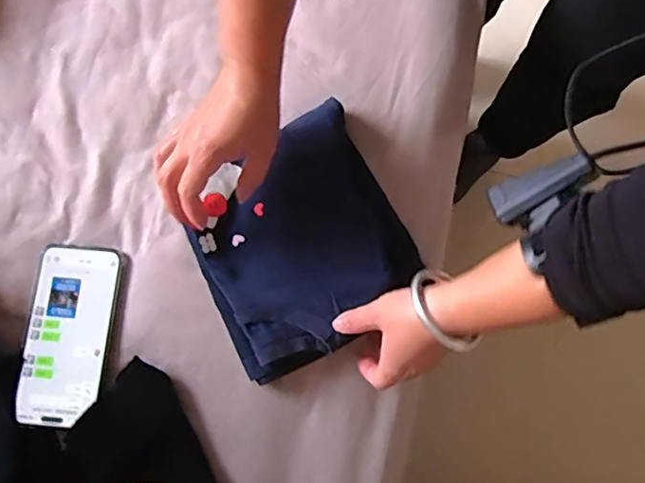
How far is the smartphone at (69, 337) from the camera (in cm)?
50.8
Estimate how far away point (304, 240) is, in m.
0.498
